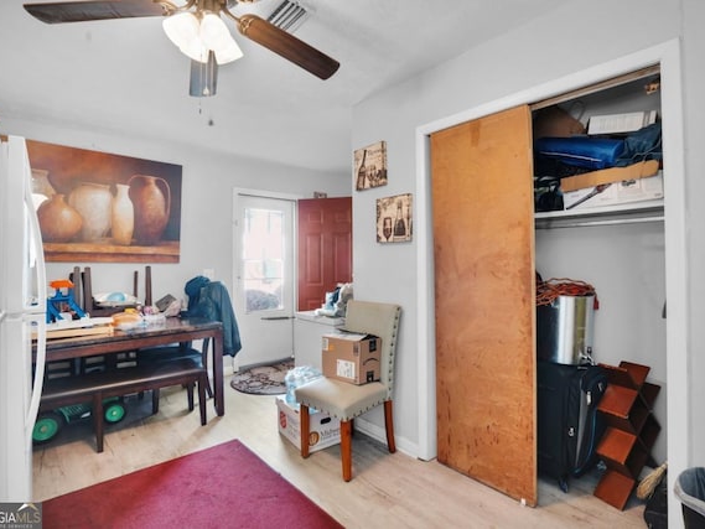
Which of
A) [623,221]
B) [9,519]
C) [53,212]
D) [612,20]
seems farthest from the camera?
[53,212]

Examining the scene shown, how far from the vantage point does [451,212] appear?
216 centimetres

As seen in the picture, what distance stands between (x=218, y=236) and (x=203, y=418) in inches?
78.7

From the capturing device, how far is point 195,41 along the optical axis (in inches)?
57.1

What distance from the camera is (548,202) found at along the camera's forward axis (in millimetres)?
2049

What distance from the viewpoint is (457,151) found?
212cm

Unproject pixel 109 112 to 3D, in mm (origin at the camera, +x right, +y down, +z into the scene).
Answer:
(-1928, -1212, 2933)

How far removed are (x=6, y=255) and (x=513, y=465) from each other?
2304 millimetres

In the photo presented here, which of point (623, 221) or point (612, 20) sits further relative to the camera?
point (623, 221)

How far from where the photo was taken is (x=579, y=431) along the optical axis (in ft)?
6.33

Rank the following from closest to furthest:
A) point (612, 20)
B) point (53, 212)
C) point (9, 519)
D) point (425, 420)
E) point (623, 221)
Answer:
point (9, 519), point (612, 20), point (623, 221), point (425, 420), point (53, 212)

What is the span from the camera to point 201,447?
2.47 m

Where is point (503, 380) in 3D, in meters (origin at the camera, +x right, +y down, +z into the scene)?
(0.80, 0.61, 1.91)

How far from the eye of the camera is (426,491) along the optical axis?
1.96 m

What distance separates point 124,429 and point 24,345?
6.24ft

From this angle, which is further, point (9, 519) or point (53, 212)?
point (53, 212)

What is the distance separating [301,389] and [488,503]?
118 centimetres

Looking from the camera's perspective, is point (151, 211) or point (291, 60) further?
point (151, 211)

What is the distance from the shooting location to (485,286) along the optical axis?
78.5 inches

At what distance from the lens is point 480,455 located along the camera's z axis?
202cm

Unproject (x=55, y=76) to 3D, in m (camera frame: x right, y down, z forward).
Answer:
(-1.91, -1.21, 2.38)

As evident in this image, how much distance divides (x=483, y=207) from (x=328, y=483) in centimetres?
176

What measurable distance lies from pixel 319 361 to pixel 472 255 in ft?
5.36
